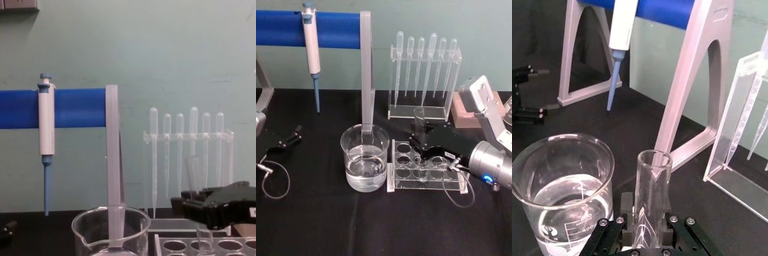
Along the viewing direction, how far away is the point at <527, 60>, in cm?
Answer:
70.8 centimetres or so.
From this vantage point, how far off is the tube at <652, 184>, in cm?
Answer:
Depth: 12.9 centimetres.
From the camera, how far is the point at <652, 3>, in cm?
Answer:
About 30.8 centimetres.
